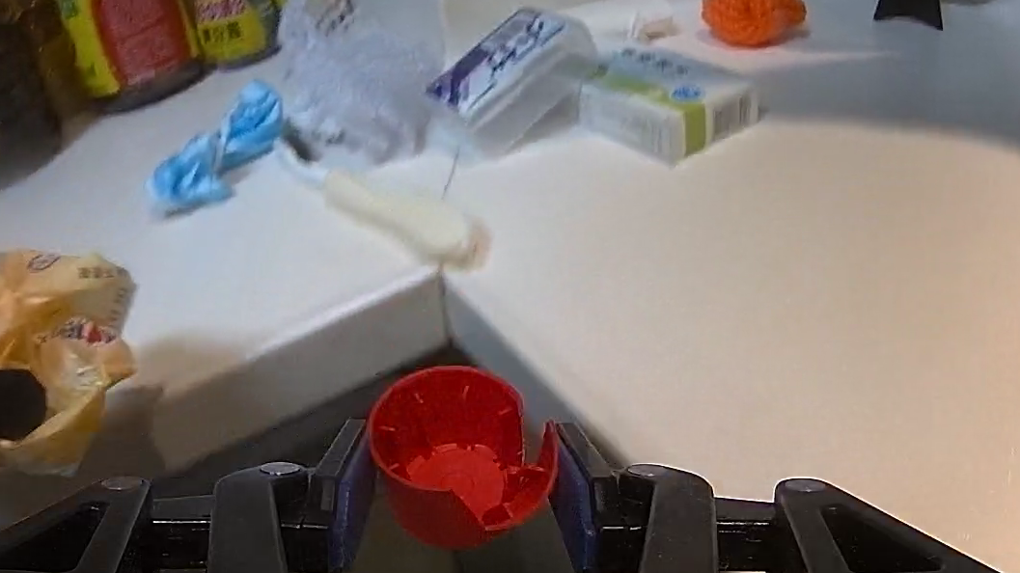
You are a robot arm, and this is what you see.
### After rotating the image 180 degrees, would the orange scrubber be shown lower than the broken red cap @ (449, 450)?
Yes

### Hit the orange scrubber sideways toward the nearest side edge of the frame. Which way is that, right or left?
Right

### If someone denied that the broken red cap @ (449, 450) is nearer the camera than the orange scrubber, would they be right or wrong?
Wrong

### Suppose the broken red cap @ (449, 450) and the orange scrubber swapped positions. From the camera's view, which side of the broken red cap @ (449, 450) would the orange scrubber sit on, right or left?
Left

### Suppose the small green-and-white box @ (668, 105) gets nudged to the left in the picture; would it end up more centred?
Yes

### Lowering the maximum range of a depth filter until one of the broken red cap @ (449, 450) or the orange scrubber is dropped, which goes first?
The orange scrubber

